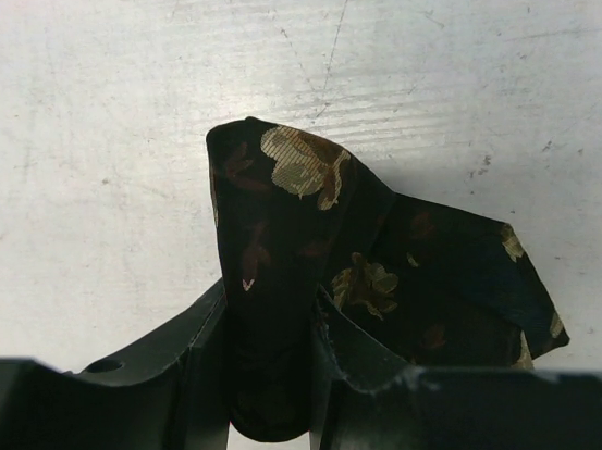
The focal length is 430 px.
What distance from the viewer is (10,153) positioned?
222mm

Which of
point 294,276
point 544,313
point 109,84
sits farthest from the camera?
point 109,84

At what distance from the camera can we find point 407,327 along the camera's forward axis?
181 millimetres

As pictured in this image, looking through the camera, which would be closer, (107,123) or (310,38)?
(310,38)

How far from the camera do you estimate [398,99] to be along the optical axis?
0.601 ft

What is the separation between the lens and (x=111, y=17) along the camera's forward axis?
0.663 ft

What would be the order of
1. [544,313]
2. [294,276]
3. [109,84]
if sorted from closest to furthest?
[294,276], [544,313], [109,84]

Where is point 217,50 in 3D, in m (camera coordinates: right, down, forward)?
(-0.038, -0.079, 0.195)

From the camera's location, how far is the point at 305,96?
7.49 inches

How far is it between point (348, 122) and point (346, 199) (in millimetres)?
75

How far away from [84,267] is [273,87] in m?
0.14

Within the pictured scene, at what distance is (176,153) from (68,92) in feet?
0.22

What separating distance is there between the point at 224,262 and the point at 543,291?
0.449ft

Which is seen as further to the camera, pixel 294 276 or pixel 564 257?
pixel 564 257

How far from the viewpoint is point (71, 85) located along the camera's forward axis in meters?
0.21

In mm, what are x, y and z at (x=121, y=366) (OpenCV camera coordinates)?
(-31, 24, 71)

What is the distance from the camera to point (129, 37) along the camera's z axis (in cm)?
20.2

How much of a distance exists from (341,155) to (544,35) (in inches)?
4.40

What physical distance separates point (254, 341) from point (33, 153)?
181 millimetres

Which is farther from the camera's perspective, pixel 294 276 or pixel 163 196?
pixel 163 196

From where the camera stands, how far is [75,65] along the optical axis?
0.21 metres

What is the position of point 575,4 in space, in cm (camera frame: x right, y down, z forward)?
(10.4, -8.4, 16.8)

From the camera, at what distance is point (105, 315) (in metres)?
0.22
